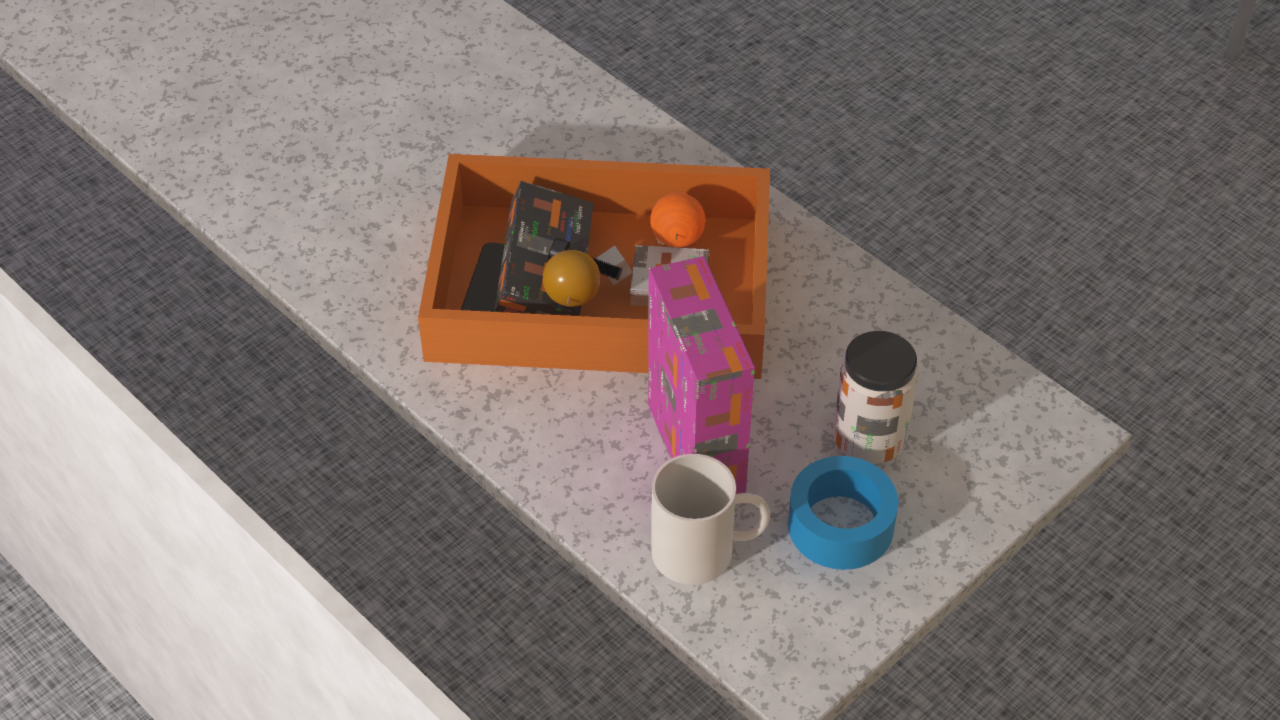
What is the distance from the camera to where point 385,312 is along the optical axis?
7.362ft

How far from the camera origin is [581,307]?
2.245 m

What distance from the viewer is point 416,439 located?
3121 millimetres

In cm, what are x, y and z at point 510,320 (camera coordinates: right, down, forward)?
(-14.2, -4.3, 213.6)

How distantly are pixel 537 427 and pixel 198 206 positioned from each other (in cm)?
54.2

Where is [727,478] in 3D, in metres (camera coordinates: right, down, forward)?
(0.088, 0.119, 1.962)

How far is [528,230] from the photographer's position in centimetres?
224.0

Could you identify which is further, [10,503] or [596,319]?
[10,503]

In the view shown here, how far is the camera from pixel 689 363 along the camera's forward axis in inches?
74.98

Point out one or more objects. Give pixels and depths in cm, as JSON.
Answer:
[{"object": "cube", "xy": [616, 260], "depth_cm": 222.5}, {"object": "mug", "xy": [697, 498], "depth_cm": 202.2}]

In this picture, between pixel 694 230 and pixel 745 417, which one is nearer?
pixel 745 417

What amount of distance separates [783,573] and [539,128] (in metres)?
0.724

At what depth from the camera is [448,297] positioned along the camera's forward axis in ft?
7.398

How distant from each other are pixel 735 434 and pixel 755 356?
19.5 centimetres

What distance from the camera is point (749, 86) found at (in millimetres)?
3667

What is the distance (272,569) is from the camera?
6.185 ft

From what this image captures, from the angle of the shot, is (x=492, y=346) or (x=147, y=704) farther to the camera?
(x=147, y=704)

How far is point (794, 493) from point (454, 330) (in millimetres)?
424
